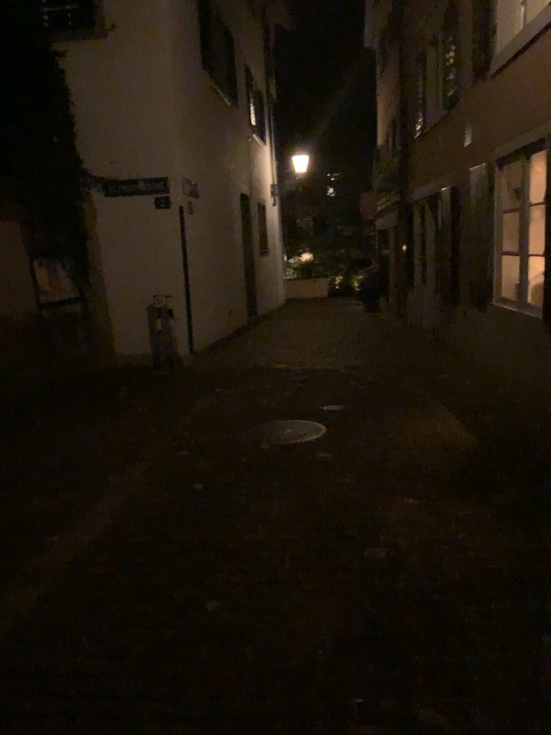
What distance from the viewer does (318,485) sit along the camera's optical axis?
400 cm

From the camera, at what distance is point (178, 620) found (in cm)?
264

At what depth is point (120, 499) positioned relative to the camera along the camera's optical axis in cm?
396

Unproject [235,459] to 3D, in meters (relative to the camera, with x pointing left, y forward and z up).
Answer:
(0.29, 4.60, -0.75)

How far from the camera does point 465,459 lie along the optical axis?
4.25 meters

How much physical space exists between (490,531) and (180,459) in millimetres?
2368

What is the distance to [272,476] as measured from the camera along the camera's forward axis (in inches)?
166

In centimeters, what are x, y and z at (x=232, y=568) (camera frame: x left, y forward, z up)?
(21, 303, -103)

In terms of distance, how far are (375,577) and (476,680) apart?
2.53 feet

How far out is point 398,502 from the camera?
11.9 ft

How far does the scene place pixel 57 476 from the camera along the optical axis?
14.4 feet

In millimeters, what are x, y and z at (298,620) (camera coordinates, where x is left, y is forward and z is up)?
(-101, 2561, -1090)

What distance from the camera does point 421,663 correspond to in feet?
7.32

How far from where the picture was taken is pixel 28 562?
3238 mm
